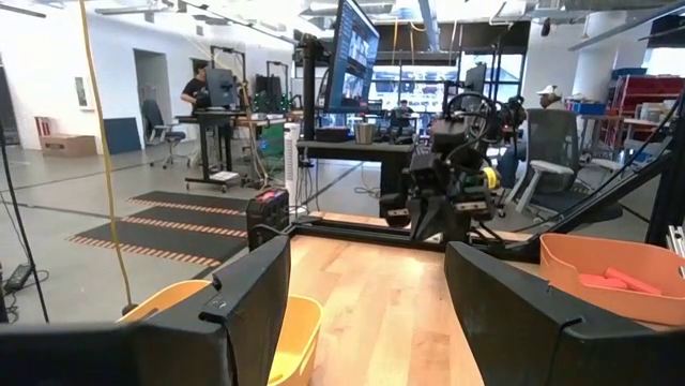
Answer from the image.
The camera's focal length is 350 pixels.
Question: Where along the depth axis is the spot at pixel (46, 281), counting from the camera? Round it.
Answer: 2.19 m

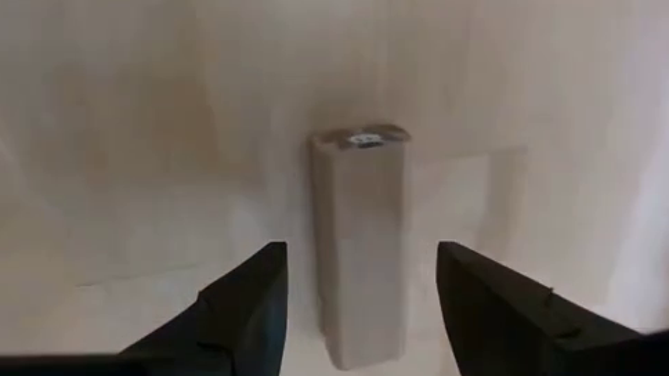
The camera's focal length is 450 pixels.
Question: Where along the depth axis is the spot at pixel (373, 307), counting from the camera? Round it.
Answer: 0.14 m

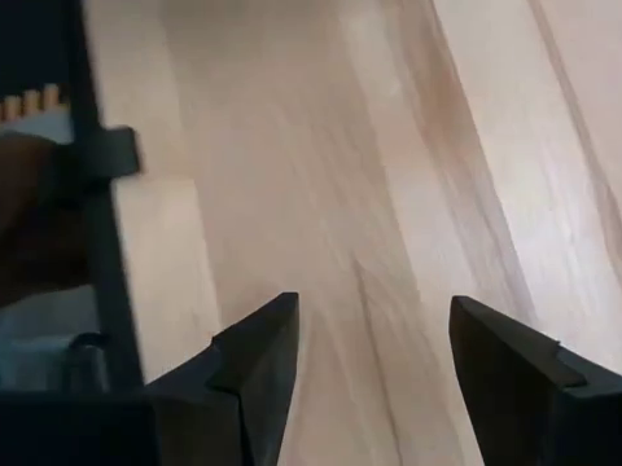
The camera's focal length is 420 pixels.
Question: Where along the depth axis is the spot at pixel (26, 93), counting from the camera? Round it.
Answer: 0.25 m

